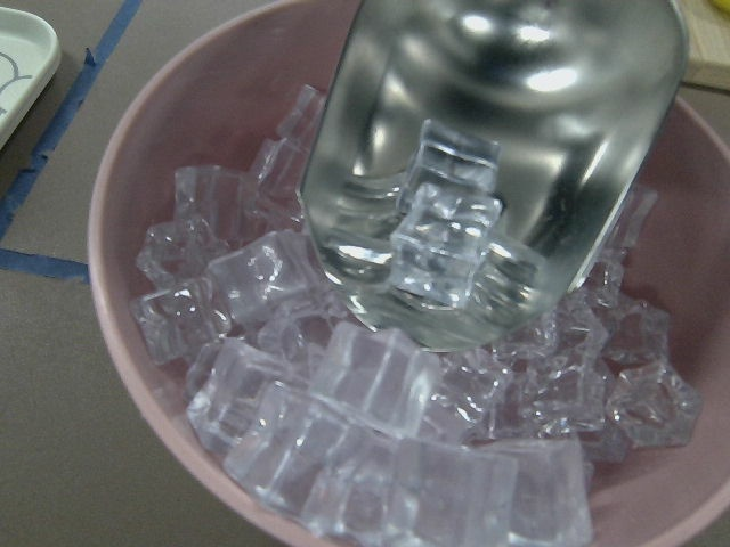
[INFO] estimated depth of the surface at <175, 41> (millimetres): 314
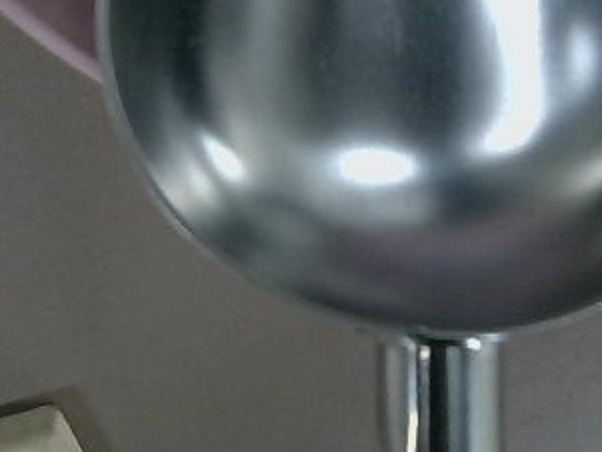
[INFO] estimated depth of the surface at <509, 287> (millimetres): 104
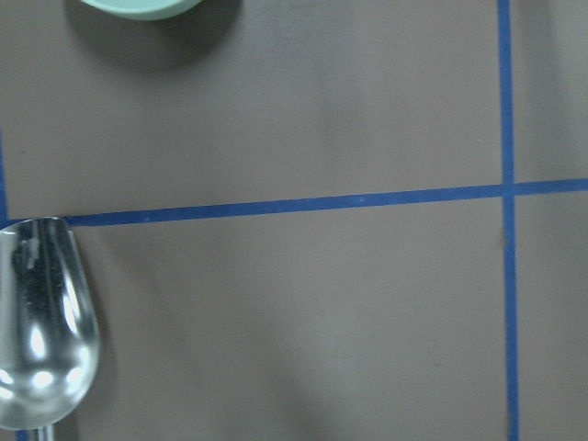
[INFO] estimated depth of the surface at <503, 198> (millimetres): 344
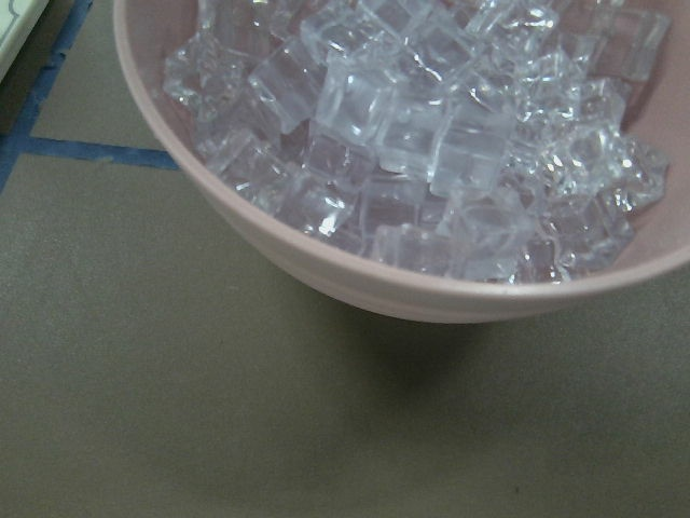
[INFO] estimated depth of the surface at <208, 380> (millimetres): 193
